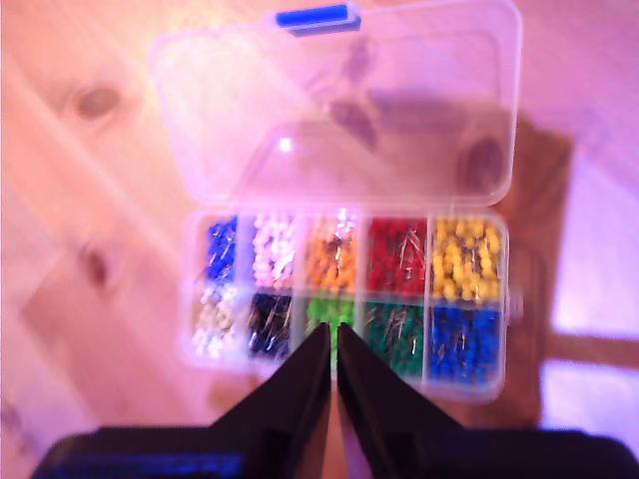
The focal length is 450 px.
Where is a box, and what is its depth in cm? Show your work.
Position in the image: (335, 140)
Edge pixels: (185, 185), (497, 201)
Size in the image = √((497 − 185)² + (201 − 185)²) = 312 px
True size ≈ 13.6 cm
Depth = focal length × true size / size in the image = 450 × 13.6 / 312 = 19.6 cm
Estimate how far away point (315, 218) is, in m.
0.176
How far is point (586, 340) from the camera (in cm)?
15.8
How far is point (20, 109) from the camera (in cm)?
24.4
